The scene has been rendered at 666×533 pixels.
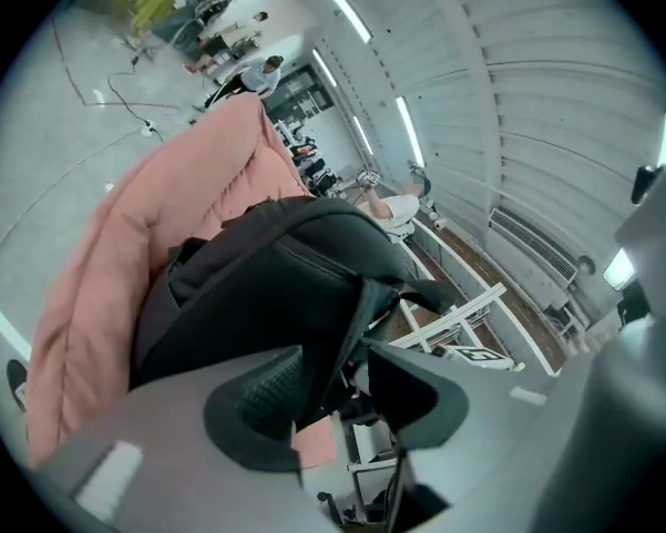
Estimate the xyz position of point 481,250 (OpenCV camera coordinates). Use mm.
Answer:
(2260, -232, 2035)

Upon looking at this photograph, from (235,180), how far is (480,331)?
8.376ft

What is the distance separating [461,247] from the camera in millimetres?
2406

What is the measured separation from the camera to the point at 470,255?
2.239 metres

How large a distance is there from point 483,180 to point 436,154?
1.075m

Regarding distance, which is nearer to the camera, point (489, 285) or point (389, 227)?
point (389, 227)

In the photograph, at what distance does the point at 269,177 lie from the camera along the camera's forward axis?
0.342 meters

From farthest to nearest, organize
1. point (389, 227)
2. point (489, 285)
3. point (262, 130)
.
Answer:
1. point (489, 285)
2. point (389, 227)
3. point (262, 130)

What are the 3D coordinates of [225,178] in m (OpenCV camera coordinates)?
(-0.214, -0.173, 0.277)

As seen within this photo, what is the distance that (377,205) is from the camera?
3.964ft

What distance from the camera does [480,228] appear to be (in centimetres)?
229.0

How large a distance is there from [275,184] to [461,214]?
11.672 feet

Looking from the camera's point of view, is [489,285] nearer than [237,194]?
No

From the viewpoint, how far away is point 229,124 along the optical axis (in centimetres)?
20.9

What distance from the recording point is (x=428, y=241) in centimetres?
233.9

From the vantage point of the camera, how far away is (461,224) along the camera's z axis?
267.1cm

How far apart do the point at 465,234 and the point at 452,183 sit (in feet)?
3.102

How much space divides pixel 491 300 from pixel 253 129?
203.3 cm

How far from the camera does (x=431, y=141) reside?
87.85 inches

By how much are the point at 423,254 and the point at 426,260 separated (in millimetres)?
148

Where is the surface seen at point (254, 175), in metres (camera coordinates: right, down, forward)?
(-0.174, -0.200, 0.323)

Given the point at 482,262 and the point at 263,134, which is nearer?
the point at 263,134

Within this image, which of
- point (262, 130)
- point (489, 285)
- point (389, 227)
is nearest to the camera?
point (262, 130)
